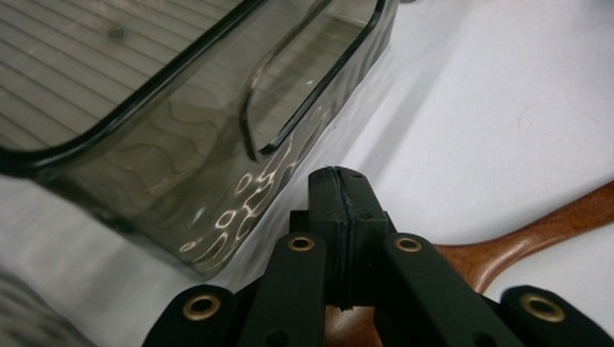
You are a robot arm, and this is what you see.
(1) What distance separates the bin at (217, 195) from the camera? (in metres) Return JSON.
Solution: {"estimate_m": 0.081}
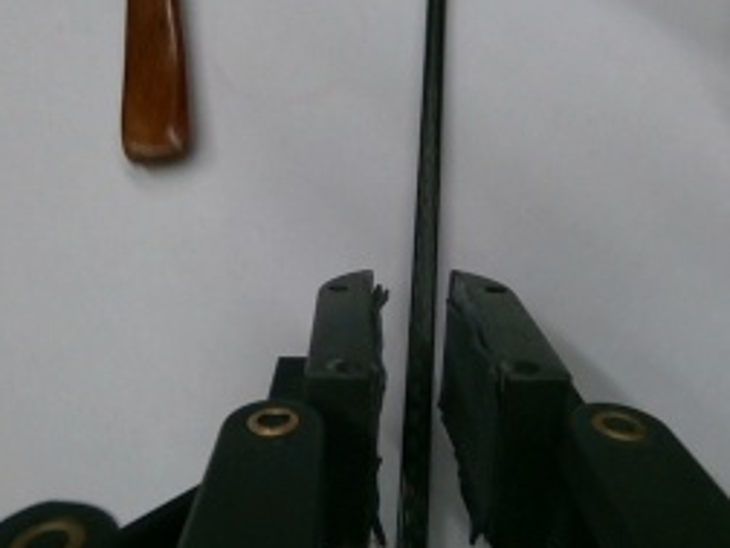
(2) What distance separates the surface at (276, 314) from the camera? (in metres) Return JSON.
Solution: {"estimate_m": 0.129}
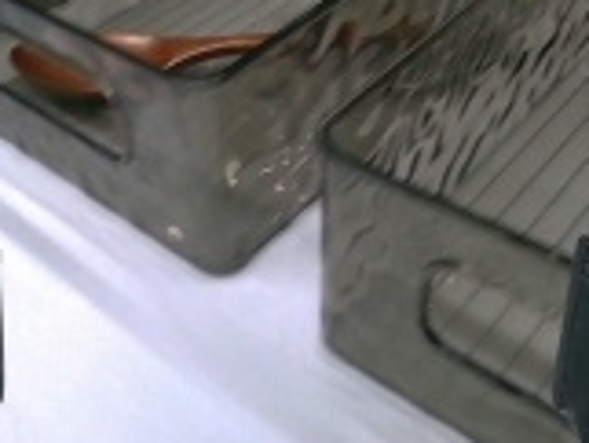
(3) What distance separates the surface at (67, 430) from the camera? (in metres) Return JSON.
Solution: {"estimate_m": 0.216}
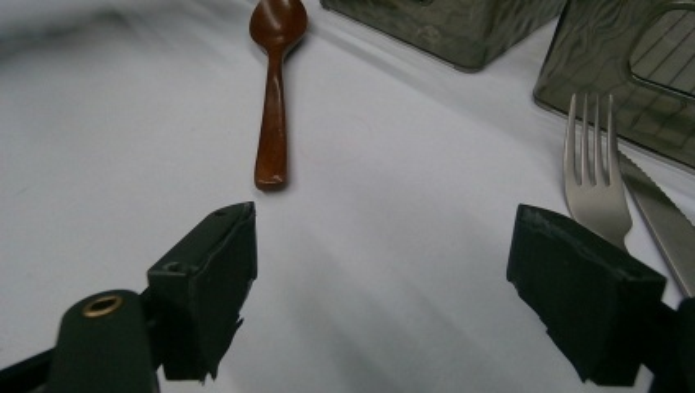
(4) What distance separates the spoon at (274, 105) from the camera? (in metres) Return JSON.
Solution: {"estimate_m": 0.196}
